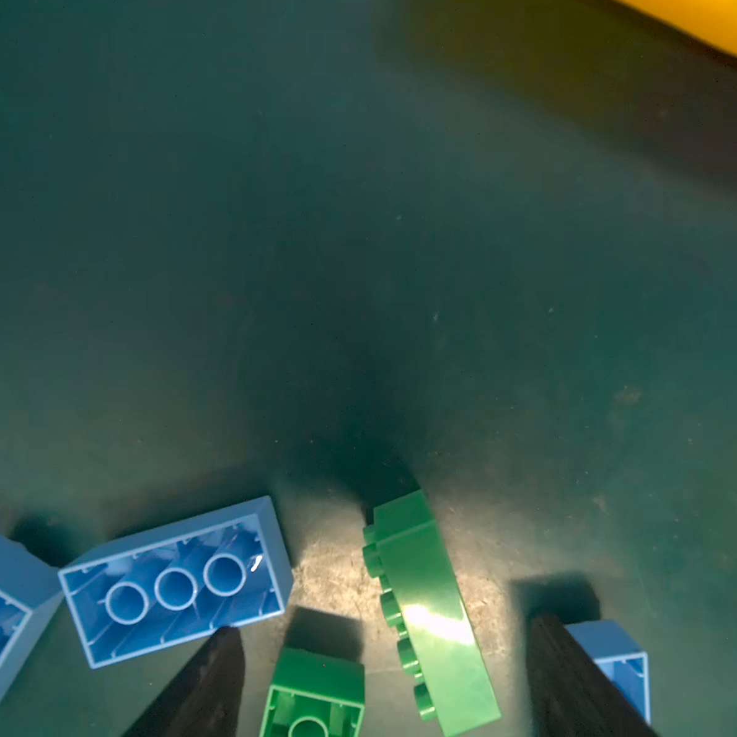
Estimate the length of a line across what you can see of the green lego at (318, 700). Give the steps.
Real size ~ 3.3 cm
Opposite edges: (269, 690), (363, 710)
Size in the image = sqrt((363 - 269)**2 + (710 - 690)**2) = 96 px
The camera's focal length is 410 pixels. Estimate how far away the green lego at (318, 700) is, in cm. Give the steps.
Depth = focal length * real size / size in the image = 410 * 3.3 / 96 = 14.1 cm
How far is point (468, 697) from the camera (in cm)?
13.0
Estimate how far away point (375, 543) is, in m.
0.132
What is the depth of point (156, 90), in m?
0.139
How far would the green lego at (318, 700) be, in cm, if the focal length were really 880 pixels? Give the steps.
Depth = focal length * real size / size in the image = 880 * 3.3 / 96 = 30.2 cm
